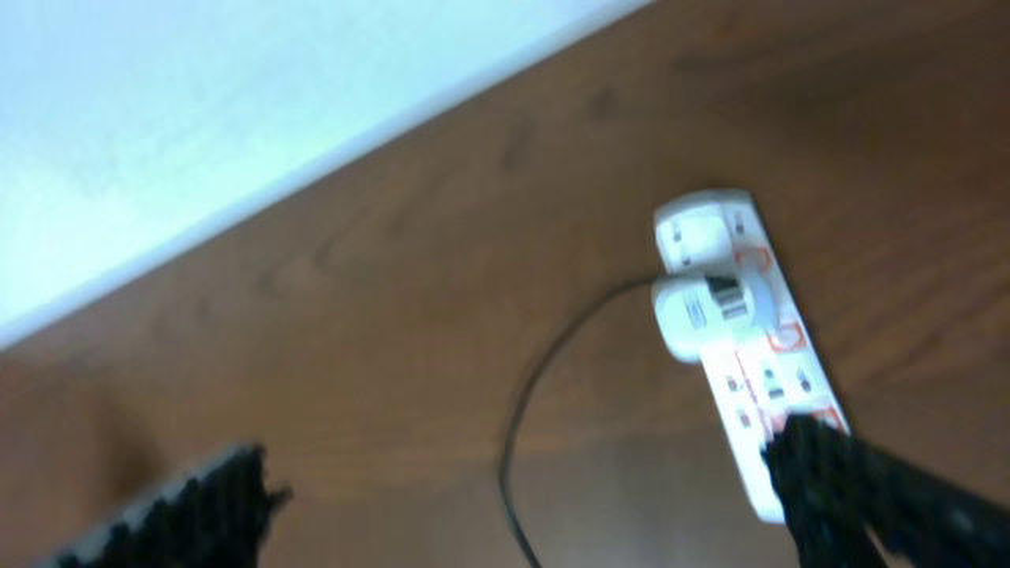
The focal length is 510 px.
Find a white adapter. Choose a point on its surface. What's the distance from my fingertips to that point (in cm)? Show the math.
Where the fingertips would meet: pixel (499, 469), depth ≈ 9.5 cm
White adapter: pixel (728, 313), depth ≈ 30.2 cm
Forward = object depth - fingertip depth = 30.2 - 9.5 = 20.7 cm
Right of the fingertips ≈ 13.5 cm
Down from the fingertips ≈ -1.6 cm
Total distance = √(forward² + right² + down²) = √(20.7² + 13.5² + (-1.6)²) = 24.8 cm
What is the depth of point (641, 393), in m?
0.370
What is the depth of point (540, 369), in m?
0.411
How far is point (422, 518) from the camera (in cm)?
43.0
